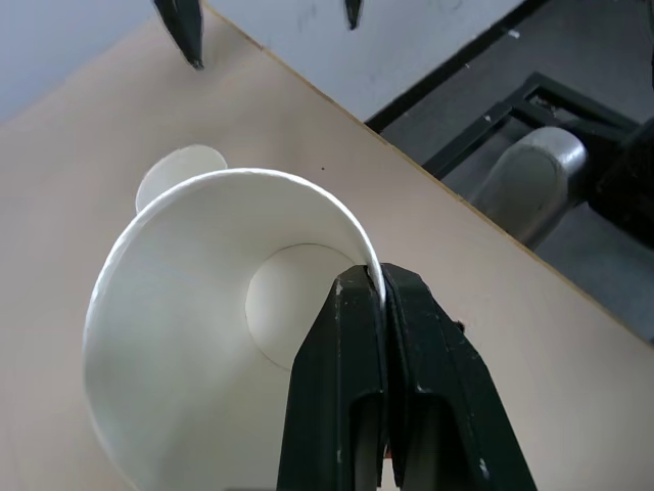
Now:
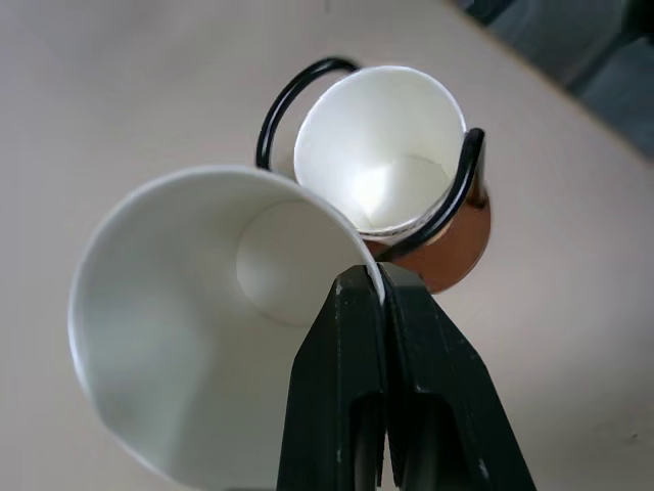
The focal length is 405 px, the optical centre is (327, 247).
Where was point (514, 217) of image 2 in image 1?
[497, 354]
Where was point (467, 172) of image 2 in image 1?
moved
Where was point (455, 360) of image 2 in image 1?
on the gripper
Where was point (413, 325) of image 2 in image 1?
on the gripper
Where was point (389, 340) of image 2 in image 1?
on the gripper
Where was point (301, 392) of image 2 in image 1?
on the gripper
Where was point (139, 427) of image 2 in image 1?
on the gripper
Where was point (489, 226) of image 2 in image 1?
hidden
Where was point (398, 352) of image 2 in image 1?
on the gripper
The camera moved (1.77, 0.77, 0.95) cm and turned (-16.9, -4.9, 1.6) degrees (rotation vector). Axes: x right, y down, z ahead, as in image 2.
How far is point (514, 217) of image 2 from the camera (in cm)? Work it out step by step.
Same point in image 1: (497, 354)
Lens distortion: small
Without the rotation = (497, 354) rotated by (16.9, 4.9, -1.6) degrees = (535, 229)
Disparity in x = 535 − 514 = 21 px
Pixels from centre = 535 − 327 = 208 px
Depth = (focal length × move right − pixels from centre × move ahead) ÷ disparity = (405 × 1.77 − 208 × 0.95) ÷ 21 = (716.85 − 197.6) ÷ 21 = 519.25 ÷ 21 = 24.7 cm
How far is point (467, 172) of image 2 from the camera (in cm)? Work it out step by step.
Same point in image 1: it moved, so can't triangulate
Depth ≈ 15.5 cm
